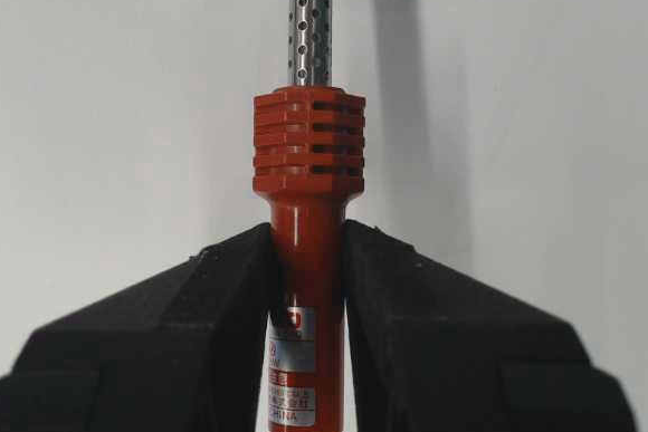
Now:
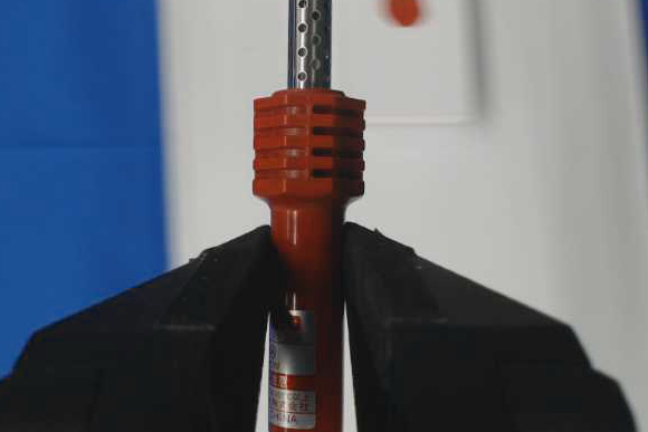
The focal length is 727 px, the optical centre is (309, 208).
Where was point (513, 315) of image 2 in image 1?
on the gripper
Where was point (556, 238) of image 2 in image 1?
[545, 156]
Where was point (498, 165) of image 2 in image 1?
[460, 37]
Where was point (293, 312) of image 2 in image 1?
moved
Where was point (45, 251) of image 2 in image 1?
out of view
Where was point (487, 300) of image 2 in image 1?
on the gripper
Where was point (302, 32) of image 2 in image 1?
moved
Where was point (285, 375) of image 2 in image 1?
moved
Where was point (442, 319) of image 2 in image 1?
on the gripper
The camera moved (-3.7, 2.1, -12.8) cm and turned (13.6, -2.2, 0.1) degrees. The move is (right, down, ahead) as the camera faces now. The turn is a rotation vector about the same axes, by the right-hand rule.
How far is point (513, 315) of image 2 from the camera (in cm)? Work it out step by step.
Same point in image 1: it moves with the camera, so can't triangulate
Depth ≈ 8.8 cm
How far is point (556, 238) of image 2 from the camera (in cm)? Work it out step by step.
Same point in image 1: (545, 156)
Lens distortion: small
Corrected for the turn = (545, 156) rotated by (-13.6, 2.2, -0.1) degrees = (579, 330)
Parallax in y = 330 - 238 = 92 px
Pixels from centre = 330 - 208 = 122 px
Depth = (focal length · move down - pixels from centre · move ahead) / parallax = (727 · 2.1 - 122 · (-12.8)) / 92 = (1526.7 - (-1561.6)) / 92 = 3088.3 / 92 = 33.6 cm
